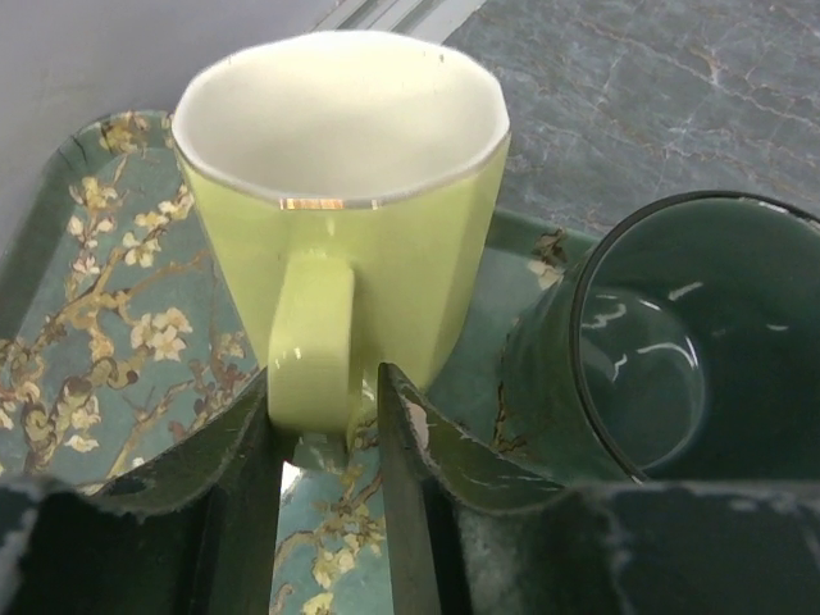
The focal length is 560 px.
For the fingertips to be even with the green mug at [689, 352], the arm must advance 43 mm.
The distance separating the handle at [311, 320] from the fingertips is 35 mm.
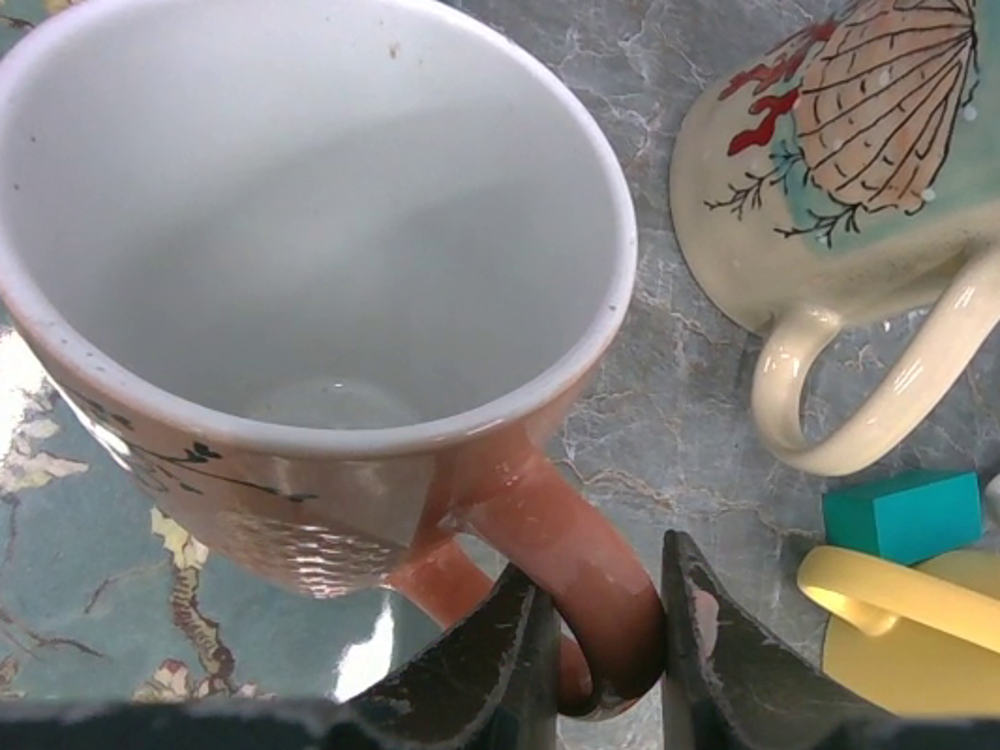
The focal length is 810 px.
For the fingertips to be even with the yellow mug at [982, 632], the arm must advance 20 mm.
